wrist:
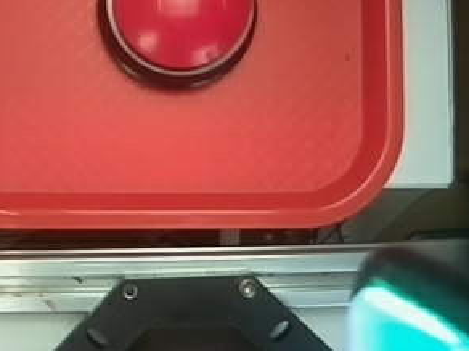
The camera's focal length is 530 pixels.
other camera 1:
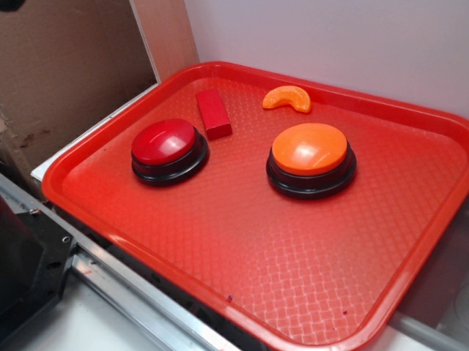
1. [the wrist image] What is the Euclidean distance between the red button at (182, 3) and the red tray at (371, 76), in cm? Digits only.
11.8
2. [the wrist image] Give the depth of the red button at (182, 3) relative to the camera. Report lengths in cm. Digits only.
26.3
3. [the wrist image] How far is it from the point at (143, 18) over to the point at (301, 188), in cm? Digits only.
13.0
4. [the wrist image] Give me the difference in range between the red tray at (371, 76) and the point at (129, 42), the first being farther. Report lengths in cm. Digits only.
4.6
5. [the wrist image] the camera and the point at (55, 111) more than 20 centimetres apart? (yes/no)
Yes.
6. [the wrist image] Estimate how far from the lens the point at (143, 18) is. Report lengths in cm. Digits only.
26.2
